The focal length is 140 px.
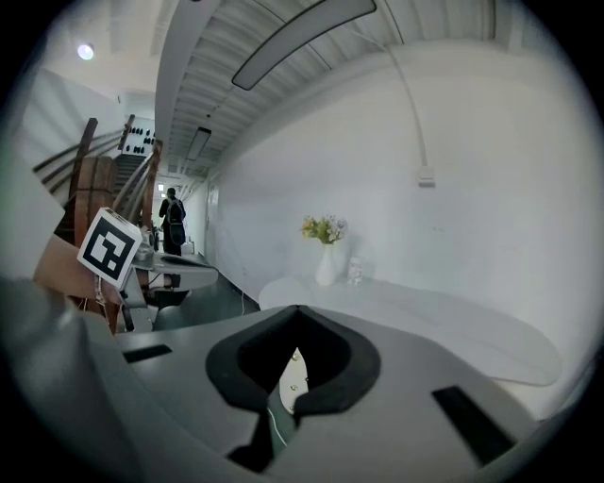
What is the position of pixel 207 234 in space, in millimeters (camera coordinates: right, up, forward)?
(-2345, 83, 3190)

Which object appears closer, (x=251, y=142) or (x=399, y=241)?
(x=399, y=241)

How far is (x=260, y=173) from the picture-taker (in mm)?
1534

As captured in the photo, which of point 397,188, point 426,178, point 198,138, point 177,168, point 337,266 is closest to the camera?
point 426,178

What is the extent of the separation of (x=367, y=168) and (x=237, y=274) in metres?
2.041

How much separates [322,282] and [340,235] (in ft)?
0.779

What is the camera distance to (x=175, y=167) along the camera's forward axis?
293.5 centimetres

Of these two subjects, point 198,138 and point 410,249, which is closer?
point 410,249

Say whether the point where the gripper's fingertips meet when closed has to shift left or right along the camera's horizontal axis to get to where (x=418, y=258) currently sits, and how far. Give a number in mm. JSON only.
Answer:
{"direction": "right", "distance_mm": 611}

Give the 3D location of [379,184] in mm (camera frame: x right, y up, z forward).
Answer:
(456, 309, 737)

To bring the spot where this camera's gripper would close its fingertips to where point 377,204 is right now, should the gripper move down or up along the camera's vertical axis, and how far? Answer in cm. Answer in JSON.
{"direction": "up", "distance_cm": 24.6}

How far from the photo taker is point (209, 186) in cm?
312.9

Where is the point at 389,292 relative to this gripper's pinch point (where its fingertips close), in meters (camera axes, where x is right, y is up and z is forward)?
(0.418, -0.204, 0.472)

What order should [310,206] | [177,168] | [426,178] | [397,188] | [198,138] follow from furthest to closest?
[177,168], [198,138], [310,206], [397,188], [426,178]

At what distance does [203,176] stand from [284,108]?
3.476m

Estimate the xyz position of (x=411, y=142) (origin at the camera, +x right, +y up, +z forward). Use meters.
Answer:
(0.620, 0.531, 0.589)

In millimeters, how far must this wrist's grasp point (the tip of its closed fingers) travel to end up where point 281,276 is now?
1246

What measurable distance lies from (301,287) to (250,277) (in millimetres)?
1263

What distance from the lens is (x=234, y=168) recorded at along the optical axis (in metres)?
2.091

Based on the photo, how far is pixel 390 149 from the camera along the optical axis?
26.60 inches

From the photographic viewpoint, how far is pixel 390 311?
428 millimetres

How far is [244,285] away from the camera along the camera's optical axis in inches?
70.88

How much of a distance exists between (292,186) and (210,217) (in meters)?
2.671

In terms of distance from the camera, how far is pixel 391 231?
70.6cm

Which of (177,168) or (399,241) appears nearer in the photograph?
(399,241)

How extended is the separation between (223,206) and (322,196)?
209.4cm

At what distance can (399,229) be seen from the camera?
2.219 feet
